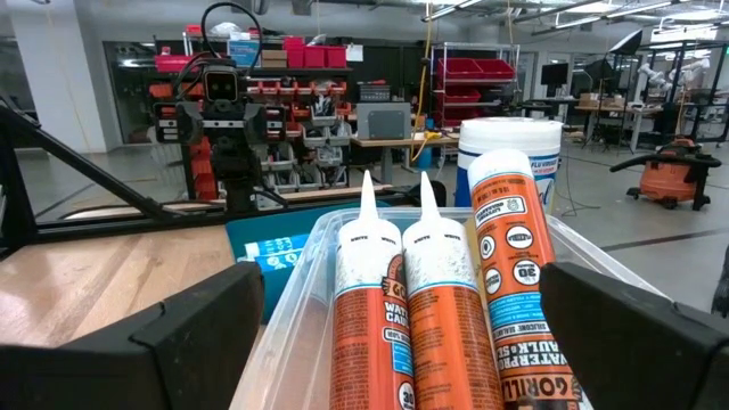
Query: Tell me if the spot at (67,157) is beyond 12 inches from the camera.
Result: yes
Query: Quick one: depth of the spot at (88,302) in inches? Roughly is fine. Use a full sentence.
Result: The spot at (88,302) lies at roughly 18 inches from the camera.
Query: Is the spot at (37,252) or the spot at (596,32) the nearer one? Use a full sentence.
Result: Measured from the camera, the closer of the spot at (37,252) and the spot at (596,32) is the spot at (37,252).
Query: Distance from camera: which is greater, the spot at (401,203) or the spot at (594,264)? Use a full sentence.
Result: In terms of distance to the camera, between the spot at (401,203) and the spot at (594,264) the larger belongs to the spot at (401,203).
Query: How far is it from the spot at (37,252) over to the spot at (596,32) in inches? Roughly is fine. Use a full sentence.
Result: From the spot at (37,252) to the spot at (596,32) it is 248 inches.
